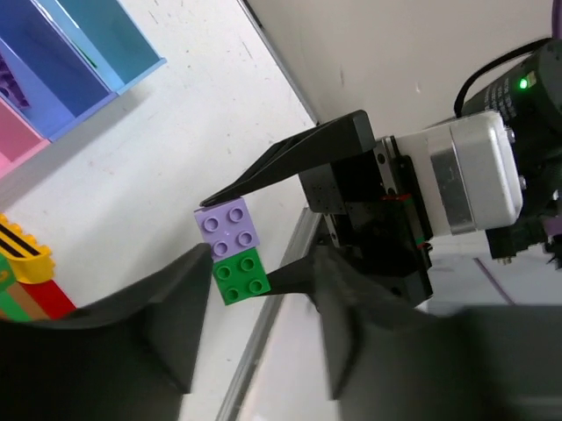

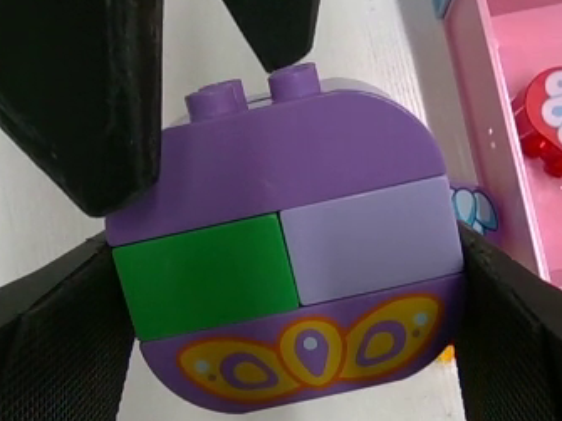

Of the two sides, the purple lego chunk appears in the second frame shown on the right.
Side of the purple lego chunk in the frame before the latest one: left.
